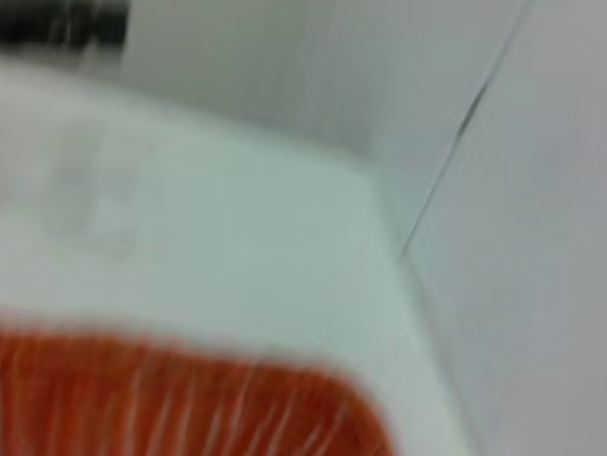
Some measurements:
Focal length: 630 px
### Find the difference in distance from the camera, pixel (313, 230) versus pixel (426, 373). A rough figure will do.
Around 106 millimetres

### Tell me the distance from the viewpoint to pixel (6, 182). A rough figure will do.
Around 488 millimetres

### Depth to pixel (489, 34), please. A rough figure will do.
Around 484 millimetres

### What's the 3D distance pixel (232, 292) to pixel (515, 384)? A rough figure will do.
Around 207 millimetres

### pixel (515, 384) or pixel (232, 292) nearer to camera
Pixel (515, 384)

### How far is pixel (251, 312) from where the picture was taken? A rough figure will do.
Around 462 millimetres

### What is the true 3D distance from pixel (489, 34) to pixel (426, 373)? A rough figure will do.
Around 261 millimetres

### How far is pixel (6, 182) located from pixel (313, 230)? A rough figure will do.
Around 254 millimetres

